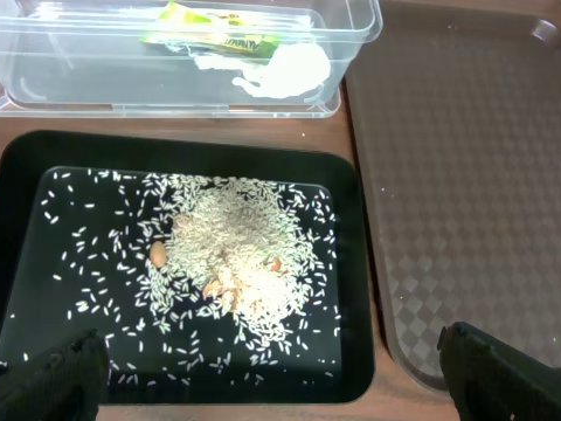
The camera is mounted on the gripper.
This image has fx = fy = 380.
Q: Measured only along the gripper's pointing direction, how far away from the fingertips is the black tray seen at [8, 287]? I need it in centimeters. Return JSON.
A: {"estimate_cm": 15}
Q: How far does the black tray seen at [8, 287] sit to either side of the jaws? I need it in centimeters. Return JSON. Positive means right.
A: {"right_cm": -19}
